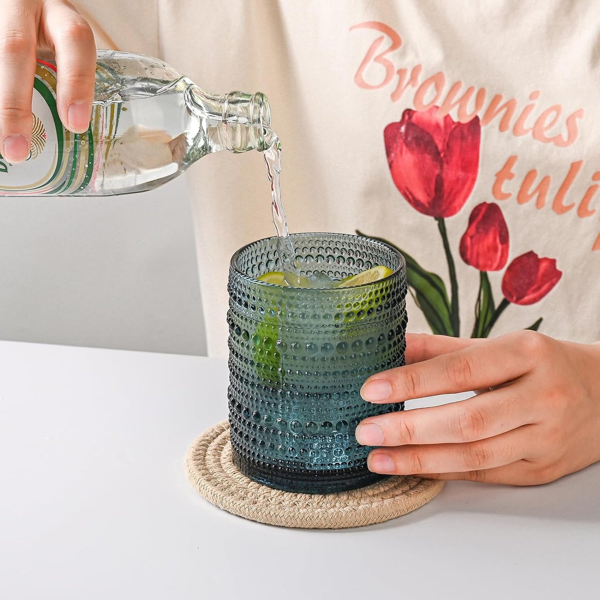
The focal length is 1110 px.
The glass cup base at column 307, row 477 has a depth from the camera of 50.7 centimetres.
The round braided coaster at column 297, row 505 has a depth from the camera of 50.2 centimetres.
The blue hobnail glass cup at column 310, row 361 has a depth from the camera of 48.9 centimetres.
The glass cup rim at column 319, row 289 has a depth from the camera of 48.2 centimetres.
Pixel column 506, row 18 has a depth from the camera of 75.7 centimetres.
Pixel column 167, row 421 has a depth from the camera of 59.0 centimetres.
